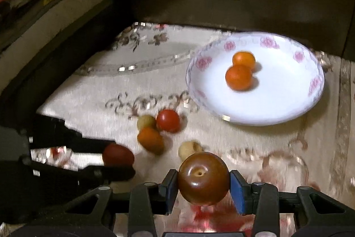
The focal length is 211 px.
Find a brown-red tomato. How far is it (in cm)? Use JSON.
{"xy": [202, 178], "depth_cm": 12.5}
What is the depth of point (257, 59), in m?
0.301
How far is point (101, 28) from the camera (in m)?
0.421
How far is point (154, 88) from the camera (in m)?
0.310
